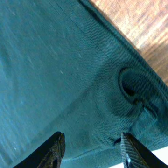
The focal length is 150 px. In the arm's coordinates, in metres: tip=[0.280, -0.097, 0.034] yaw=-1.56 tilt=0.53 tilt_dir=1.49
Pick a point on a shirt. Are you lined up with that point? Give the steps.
Shirt: pixel (141, 97)
Where the gripper would land: (116, 110)
Offset right in the picture ≈ 0.017 m
Offset up in the picture ≈ 0.016 m
Picture right, in the arm's axes = (cos(yaw), sin(yaw)) = (cos(-1.56), sin(-1.56)) = (0.011, -1.000)
Picture up, in the arm's axes = (-sin(yaw), cos(yaw)) = (1.000, 0.011)
Move = offset right * picture right + offset up * picture up = 0.017 * (0.011, -1.000) + 0.016 * (1.000, 0.011) = (0.016, -0.017) m
Goal = tip + move = (0.280, -0.097) + (0.016, -0.017) = (0.296, -0.114) m
Distance to move = sqrt(0.016^2 + (-0.017)^2) = 0.023 m
Lined up (within 0.02 m)? 0.023 >= 0.02, so no
